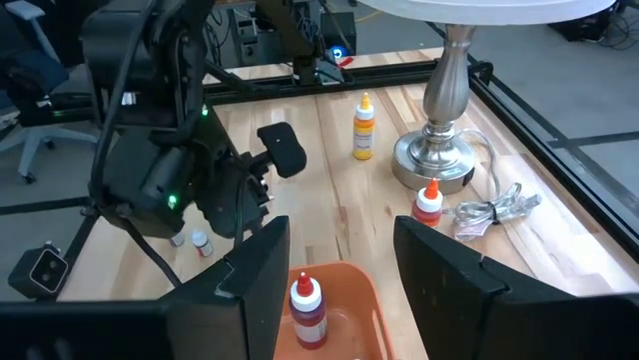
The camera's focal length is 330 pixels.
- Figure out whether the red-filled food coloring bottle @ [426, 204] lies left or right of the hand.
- Hmm, right.
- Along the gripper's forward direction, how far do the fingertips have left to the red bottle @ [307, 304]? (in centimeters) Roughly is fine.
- Estimated 13 centimeters.
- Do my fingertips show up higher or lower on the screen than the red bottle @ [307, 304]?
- In the picture, the fingertips appear higher than the red bottle @ [307, 304].
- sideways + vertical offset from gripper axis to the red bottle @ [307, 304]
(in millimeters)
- The alignment correction needed for the red bottle @ [307, 304] in the gripper frame is 20 millimeters left and 148 millimeters down.
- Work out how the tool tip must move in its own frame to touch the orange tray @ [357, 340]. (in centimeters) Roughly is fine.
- The TCP reaches the orange tray @ [357, 340] after a tool-frame translation of 3 centimeters right, 23 centimeters down and 17 centimeters forward.
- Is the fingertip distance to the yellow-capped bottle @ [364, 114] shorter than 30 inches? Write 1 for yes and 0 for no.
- 1
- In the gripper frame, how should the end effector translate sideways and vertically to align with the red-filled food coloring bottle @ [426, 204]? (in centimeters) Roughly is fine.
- Move the gripper 11 centimeters right and 10 centimeters down.
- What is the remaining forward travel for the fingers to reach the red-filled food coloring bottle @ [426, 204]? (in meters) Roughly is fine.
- About 0.24 meters.
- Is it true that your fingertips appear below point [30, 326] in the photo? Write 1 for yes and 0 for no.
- 0.
